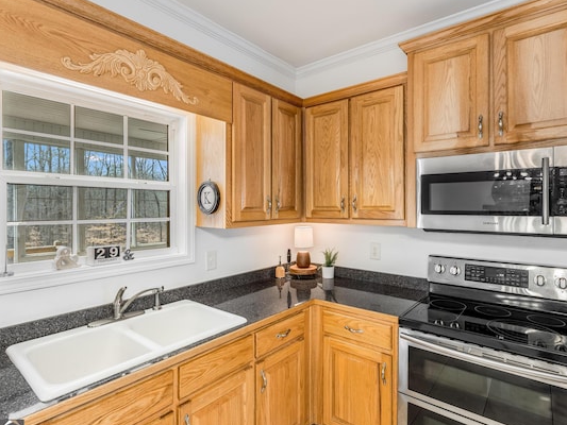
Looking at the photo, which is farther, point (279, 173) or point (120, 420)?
point (279, 173)

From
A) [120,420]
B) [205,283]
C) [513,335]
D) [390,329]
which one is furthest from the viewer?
[205,283]

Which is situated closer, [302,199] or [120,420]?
[120,420]

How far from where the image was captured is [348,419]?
77.1 inches

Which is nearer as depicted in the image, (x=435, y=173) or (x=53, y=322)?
(x=53, y=322)

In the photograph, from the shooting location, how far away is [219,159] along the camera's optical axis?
6.70 feet

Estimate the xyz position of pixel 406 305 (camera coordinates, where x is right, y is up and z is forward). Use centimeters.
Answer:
(73, -55, 193)

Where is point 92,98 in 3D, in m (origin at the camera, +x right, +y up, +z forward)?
(-0.99, 0.59, 1.77)

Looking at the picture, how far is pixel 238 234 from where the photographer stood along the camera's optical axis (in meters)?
2.45

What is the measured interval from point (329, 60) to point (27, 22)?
1958 mm

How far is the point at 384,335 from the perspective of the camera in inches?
70.6

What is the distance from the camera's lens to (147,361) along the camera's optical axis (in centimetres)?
126

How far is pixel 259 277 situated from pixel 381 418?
123 cm

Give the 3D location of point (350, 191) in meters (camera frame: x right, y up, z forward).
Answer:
(0.47, 0.14, 2.30)

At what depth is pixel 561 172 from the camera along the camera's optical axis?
150 centimetres

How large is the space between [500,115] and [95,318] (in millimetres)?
2272

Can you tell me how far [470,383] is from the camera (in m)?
1.50

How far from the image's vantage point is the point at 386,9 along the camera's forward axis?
6.45 ft

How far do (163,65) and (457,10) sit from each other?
5.74ft

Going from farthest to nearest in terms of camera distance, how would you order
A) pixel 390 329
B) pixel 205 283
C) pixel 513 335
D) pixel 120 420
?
pixel 205 283 > pixel 390 329 > pixel 513 335 > pixel 120 420

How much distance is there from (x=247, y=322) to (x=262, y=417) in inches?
21.5

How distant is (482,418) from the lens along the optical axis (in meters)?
1.46

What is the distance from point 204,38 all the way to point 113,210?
123 cm
